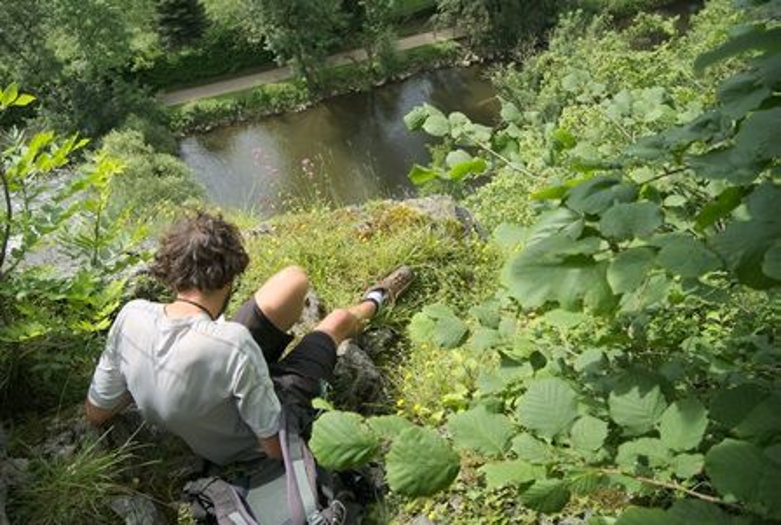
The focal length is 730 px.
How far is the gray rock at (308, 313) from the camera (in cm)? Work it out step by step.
Opposite edges: (316, 292), (298, 337)
Real size ≈ 27.7 cm
Apparent size = √((316 − 298)² + (337 − 292)²) = 48 px
Depth = focal length × real size / apparent size = 730 × 27.7 / 48 = 421.3 cm
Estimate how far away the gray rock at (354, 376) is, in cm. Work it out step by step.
Opposite edges: (351, 340), (351, 410)
Real size ≈ 34.8 cm
Apparent size = 410 − 340 = 70 px
Depth = focal length × real size / apparent size = 730 × 34.8 / 70 = 362.9 cm
